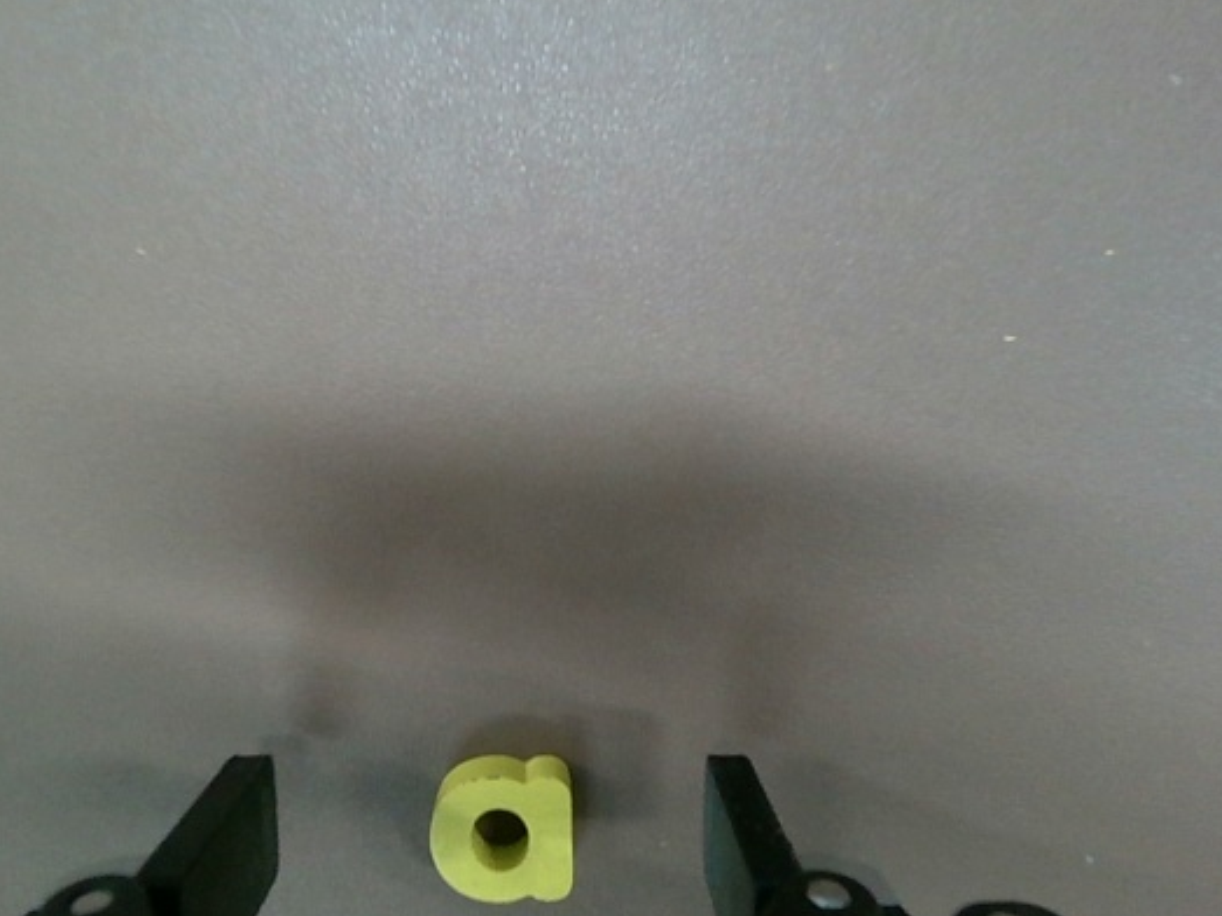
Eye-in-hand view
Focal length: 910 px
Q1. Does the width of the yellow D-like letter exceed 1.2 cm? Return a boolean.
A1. true

